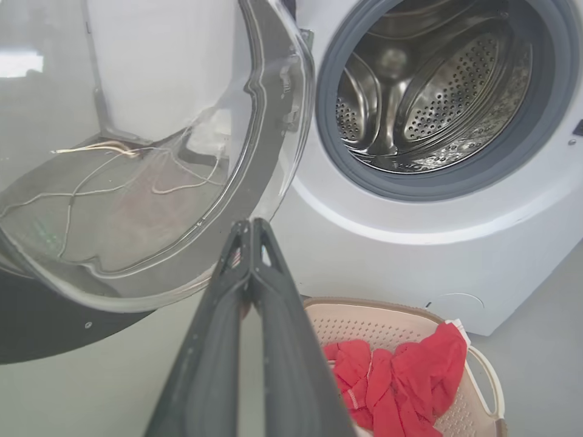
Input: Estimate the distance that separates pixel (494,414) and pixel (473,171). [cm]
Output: 36.2
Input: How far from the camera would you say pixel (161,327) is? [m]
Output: 0.615
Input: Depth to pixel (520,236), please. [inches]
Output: 21.1
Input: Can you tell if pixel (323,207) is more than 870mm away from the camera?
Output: No.
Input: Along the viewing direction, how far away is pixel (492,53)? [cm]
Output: 71.0
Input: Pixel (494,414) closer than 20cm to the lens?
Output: No.
